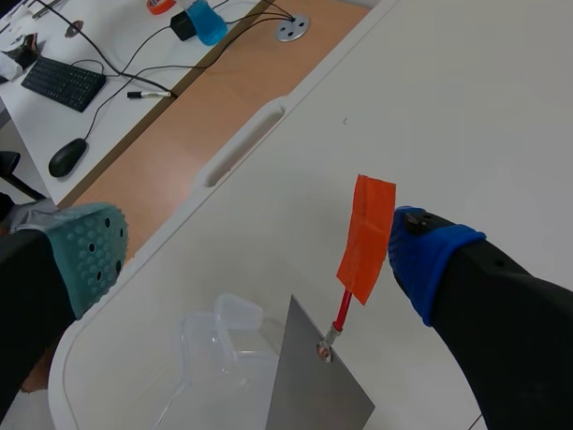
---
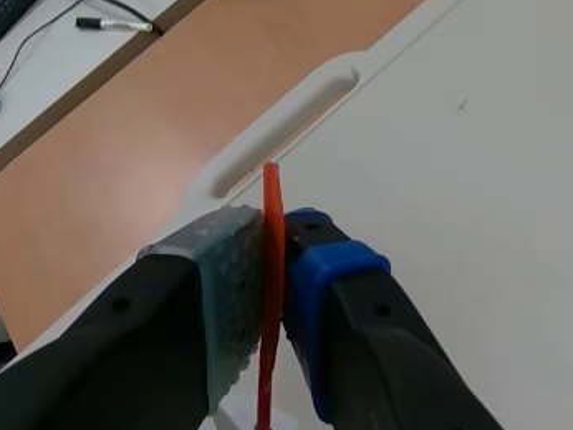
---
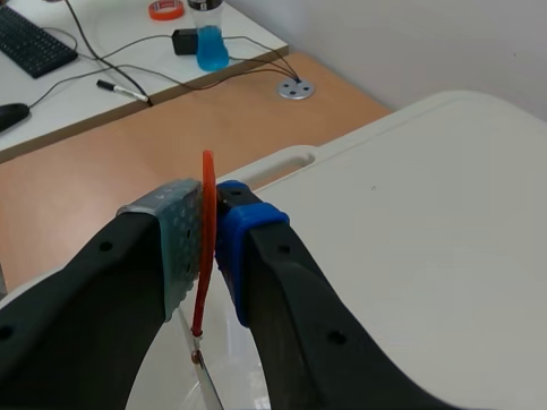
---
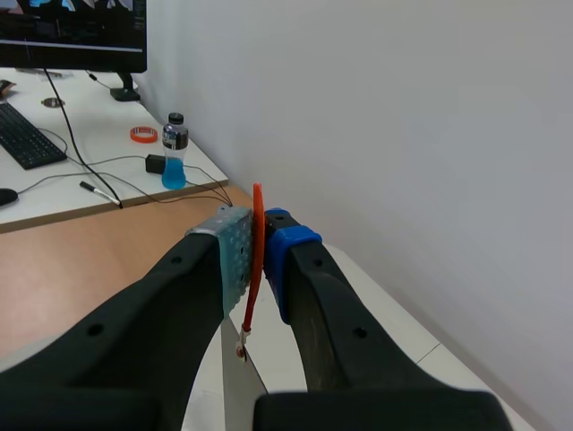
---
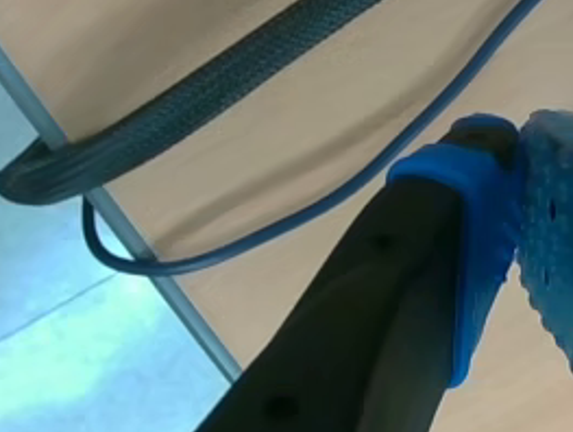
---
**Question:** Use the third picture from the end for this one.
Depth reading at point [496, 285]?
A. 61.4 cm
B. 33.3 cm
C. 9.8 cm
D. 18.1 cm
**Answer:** B

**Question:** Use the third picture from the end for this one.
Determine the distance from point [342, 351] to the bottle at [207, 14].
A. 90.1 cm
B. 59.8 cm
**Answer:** A

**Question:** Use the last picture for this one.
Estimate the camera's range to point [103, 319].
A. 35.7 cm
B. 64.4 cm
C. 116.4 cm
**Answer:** C

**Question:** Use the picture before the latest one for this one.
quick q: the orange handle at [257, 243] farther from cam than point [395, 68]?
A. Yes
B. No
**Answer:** B

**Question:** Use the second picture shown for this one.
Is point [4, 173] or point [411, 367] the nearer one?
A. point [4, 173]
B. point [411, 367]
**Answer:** B

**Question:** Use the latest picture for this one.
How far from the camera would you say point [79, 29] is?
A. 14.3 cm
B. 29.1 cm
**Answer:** B

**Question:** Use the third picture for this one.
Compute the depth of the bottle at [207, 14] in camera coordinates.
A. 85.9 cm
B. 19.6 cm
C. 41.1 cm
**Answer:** A

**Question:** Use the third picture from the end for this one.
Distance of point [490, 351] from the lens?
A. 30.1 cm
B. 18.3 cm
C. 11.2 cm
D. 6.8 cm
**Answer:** A

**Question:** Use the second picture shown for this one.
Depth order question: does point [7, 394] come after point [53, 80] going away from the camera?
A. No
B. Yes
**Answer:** A

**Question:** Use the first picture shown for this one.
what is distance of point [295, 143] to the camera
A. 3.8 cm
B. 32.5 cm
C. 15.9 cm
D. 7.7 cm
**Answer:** B

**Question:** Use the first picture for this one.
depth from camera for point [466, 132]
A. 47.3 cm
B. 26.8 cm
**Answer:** B

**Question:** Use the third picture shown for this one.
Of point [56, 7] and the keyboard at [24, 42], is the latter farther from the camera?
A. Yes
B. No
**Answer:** B

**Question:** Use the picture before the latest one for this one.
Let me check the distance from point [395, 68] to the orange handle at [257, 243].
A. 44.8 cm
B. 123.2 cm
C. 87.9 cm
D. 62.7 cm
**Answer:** D

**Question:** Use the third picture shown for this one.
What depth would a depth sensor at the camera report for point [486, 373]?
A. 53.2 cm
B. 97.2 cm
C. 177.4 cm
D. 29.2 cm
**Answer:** D

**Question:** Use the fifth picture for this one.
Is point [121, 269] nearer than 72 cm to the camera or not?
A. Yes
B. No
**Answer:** A

